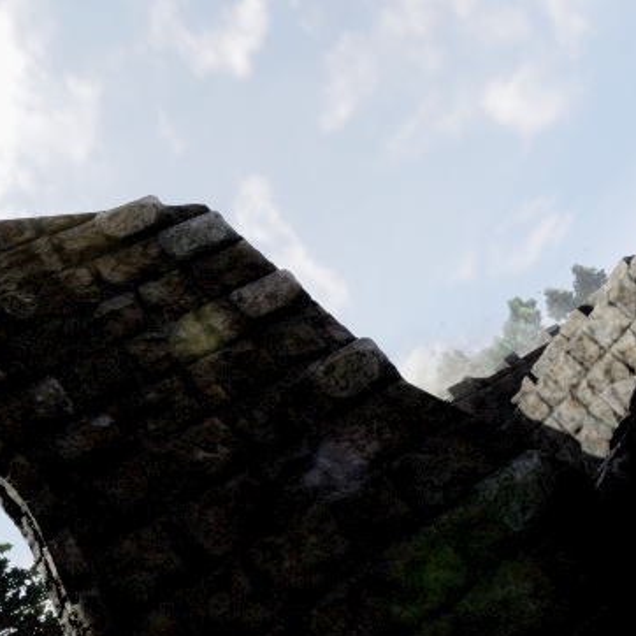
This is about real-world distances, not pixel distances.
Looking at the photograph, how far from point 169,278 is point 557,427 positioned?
26.4 ft

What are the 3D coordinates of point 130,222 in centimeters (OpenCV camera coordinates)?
(-170, -84, 507)

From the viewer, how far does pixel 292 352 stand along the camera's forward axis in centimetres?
437

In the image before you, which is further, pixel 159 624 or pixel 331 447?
pixel 331 447

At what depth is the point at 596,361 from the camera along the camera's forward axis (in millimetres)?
9033

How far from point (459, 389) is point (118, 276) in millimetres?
8832

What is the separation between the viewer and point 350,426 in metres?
4.00

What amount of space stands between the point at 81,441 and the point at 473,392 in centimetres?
964

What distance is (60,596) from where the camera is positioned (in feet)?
10.5

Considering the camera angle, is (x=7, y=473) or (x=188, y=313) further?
(x=188, y=313)

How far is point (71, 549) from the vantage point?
3.19 metres

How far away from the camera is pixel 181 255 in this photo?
4.87 metres

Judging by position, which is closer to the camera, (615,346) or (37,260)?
(37,260)

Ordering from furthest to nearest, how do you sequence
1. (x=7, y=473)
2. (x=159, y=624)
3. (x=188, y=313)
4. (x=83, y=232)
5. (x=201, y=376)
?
1. (x=83, y=232)
2. (x=188, y=313)
3. (x=201, y=376)
4. (x=7, y=473)
5. (x=159, y=624)

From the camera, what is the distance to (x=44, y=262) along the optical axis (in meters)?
4.72

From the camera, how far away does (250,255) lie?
500 centimetres

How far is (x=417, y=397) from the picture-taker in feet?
13.8

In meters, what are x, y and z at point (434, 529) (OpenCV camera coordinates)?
(0.74, 1.38, 3.57)

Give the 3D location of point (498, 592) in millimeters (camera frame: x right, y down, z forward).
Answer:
(1088, 1682, 3361)

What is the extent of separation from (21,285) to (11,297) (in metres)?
0.15

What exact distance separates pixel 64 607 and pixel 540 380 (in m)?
8.84

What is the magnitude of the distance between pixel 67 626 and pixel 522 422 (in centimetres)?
943

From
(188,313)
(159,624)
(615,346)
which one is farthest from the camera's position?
(615,346)
